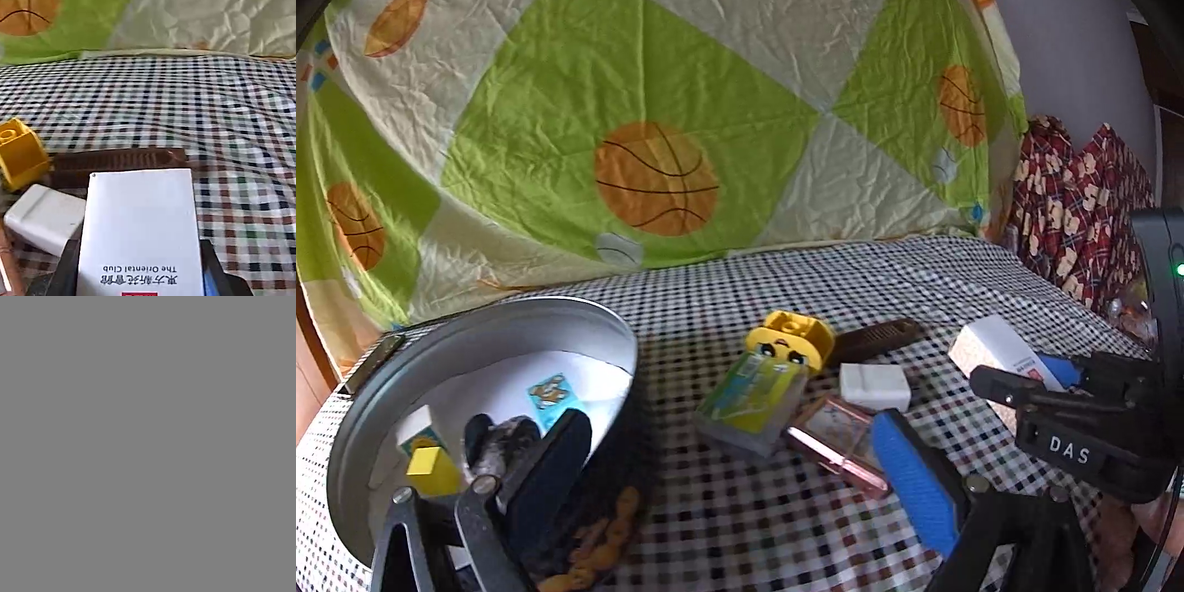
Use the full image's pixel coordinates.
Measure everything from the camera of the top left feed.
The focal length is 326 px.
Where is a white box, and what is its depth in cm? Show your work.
Pixel: (140, 266)
Edges: (77, 277), (202, 272)
Size in the image = sqrt((202 - 77)^2 + (277 - 272)^2) = 125 px
Physical size ≈ 3.9 cm
Depth = focal length * physical size / size in the image = 326 * 3.9 / 125 = 10.2 cm
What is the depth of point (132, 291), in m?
0.094
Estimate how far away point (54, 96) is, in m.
0.361
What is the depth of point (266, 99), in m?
0.333
